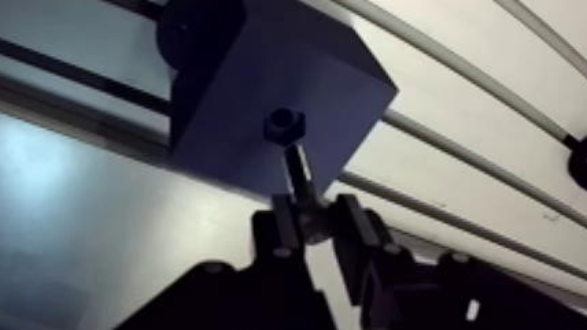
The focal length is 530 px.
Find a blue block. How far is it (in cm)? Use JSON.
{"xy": [253, 73], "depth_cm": 20.6}
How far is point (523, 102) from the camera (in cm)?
31.3
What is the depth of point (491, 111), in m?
0.307
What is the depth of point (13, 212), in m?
0.316
